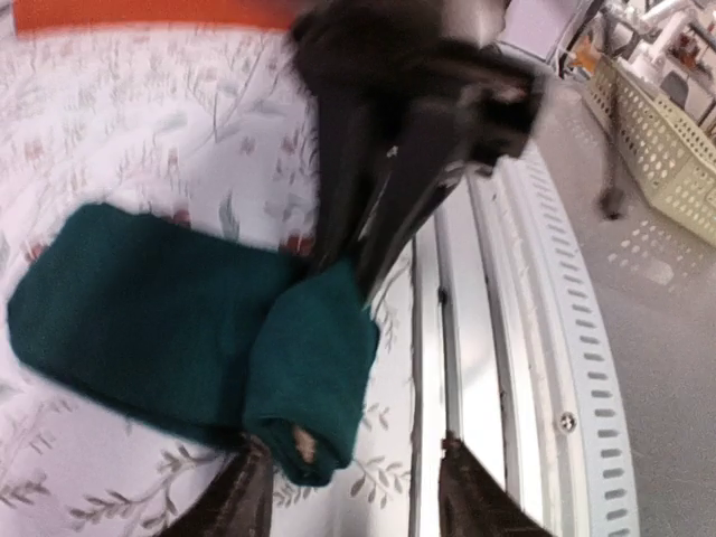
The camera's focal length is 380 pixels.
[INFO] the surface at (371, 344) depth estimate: 5.3 in.
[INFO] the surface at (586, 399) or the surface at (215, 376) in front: The surface at (215, 376).
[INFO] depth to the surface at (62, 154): 7.0 in.
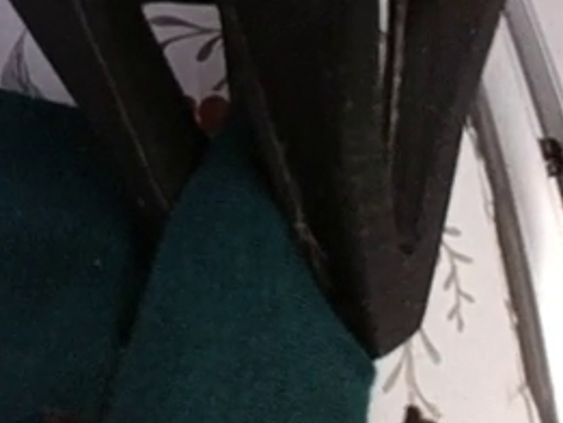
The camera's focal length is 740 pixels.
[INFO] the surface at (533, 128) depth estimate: 5.8 in.
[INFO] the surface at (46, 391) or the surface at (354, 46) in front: The surface at (354, 46).
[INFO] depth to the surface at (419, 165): 4.1 in.
